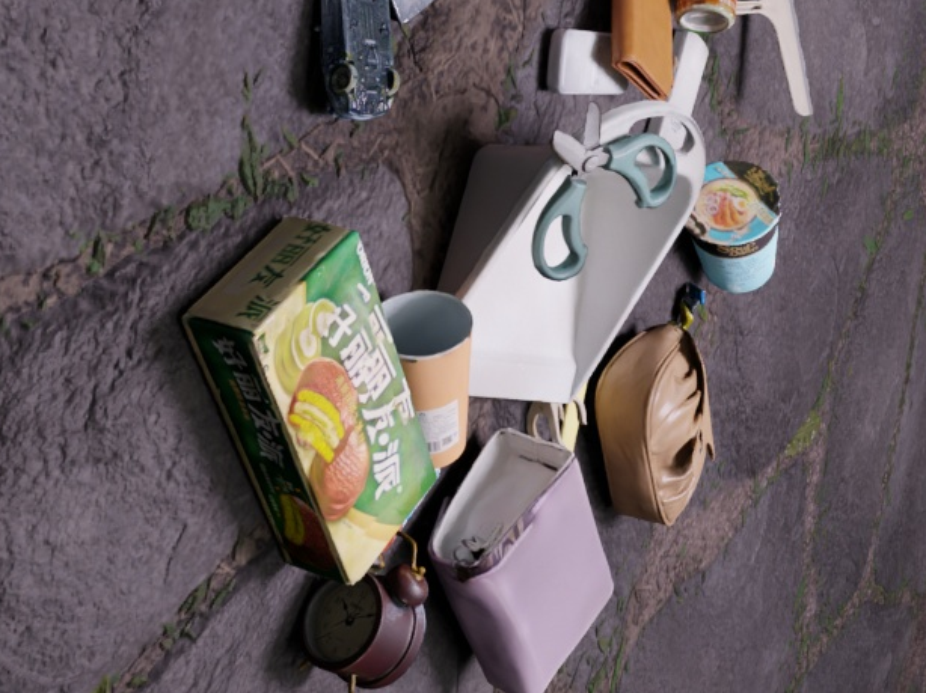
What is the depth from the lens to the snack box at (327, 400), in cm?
94.2
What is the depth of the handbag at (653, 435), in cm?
139.9
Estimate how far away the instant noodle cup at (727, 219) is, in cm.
148.4
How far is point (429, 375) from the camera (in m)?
0.995
